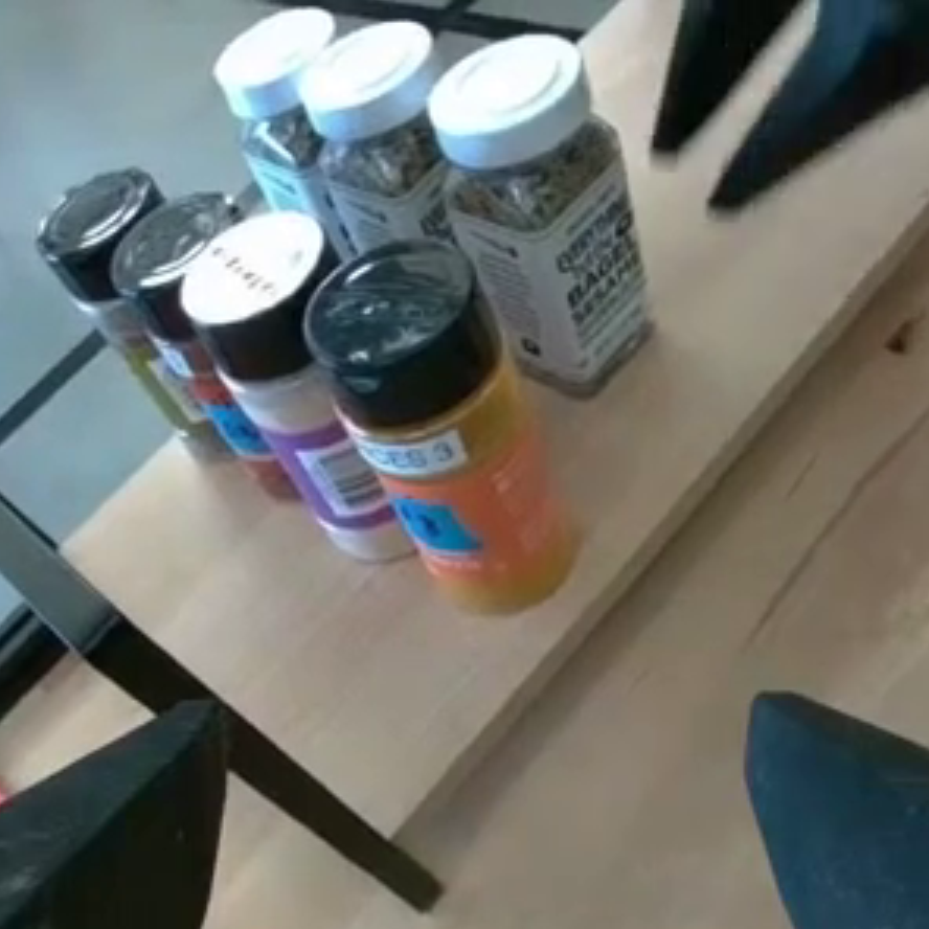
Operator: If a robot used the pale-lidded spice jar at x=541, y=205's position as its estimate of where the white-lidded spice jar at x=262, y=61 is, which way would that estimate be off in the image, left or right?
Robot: right
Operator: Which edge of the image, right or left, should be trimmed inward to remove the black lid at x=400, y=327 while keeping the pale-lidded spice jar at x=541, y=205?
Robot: left
